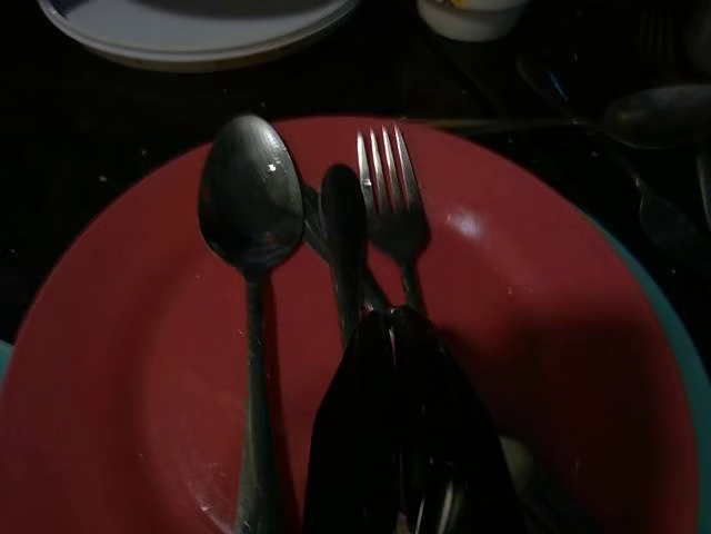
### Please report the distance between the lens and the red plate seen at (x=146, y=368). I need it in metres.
0.150

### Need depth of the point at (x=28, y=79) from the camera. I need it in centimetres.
26.3

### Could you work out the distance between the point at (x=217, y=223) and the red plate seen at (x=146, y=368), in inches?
2.2

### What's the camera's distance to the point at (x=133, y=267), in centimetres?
15.9

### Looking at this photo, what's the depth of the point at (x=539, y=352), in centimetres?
15.7

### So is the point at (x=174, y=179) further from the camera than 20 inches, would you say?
no

